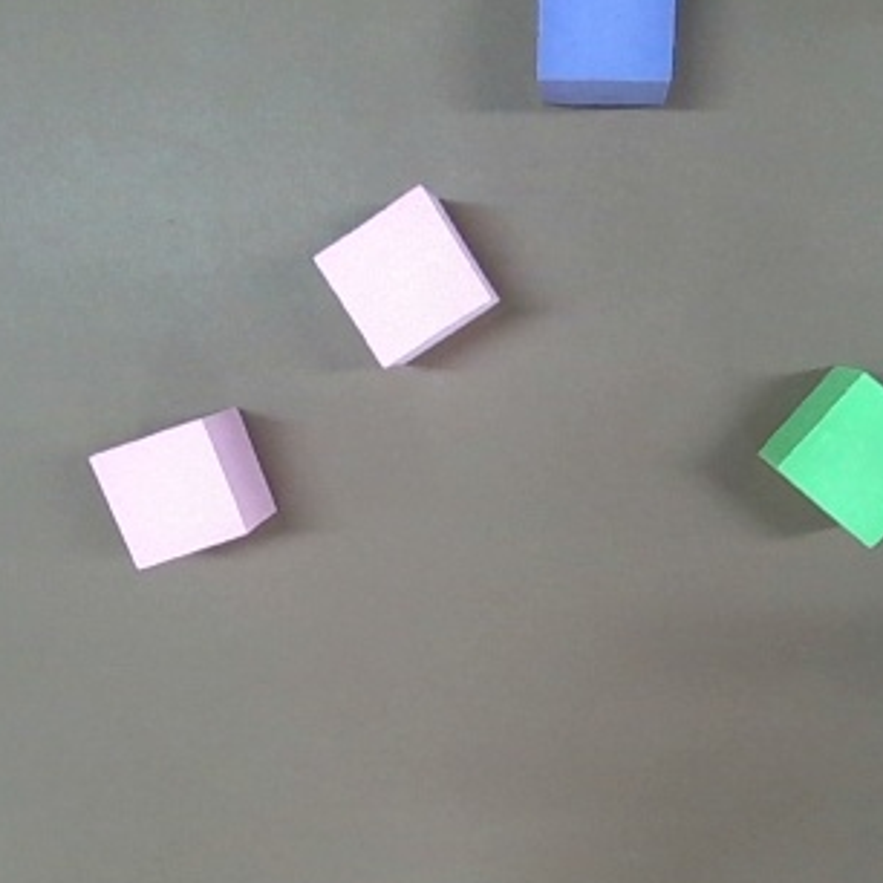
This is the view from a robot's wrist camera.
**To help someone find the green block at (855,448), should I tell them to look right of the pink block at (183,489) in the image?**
Yes

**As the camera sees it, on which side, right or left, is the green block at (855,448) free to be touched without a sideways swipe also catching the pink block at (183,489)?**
Right

